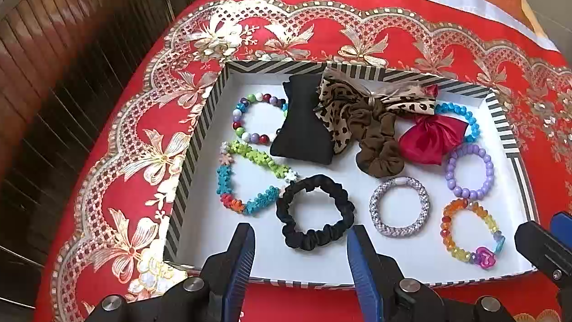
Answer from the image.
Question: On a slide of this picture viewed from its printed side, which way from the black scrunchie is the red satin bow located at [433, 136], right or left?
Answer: Right.

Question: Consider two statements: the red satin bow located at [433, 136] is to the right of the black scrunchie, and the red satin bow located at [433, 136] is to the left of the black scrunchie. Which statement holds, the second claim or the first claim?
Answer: The first claim.

